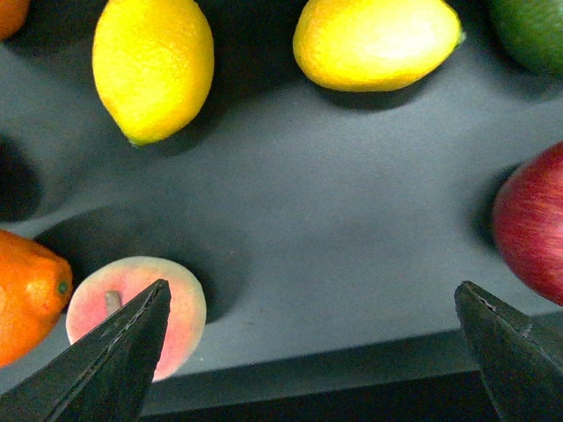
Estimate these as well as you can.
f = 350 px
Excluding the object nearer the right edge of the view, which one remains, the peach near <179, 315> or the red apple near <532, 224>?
The peach
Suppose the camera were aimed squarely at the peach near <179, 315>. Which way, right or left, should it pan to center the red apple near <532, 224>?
Right
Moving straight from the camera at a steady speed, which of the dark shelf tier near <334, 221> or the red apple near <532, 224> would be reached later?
The dark shelf tier
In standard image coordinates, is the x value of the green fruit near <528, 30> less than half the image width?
No
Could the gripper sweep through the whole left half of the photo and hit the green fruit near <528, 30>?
No
